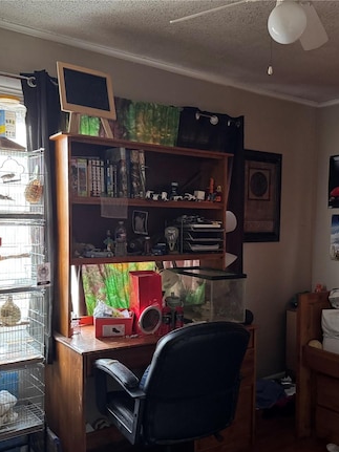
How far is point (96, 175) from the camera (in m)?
2.600
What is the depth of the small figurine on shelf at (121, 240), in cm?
274.6
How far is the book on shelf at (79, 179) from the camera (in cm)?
253.9
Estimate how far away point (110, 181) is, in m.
2.646
